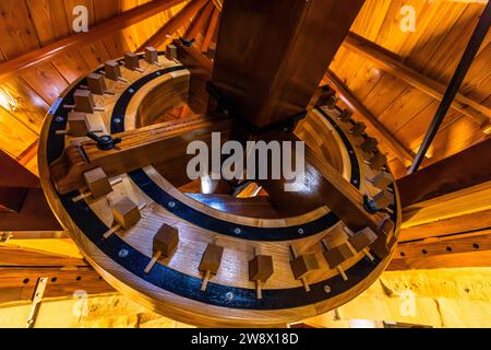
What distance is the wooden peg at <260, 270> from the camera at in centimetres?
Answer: 120 cm
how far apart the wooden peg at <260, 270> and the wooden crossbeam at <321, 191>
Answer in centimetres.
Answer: 62 cm
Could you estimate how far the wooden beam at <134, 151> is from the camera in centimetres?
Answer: 138 cm
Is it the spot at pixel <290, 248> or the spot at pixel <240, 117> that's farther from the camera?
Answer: The spot at pixel <240, 117>
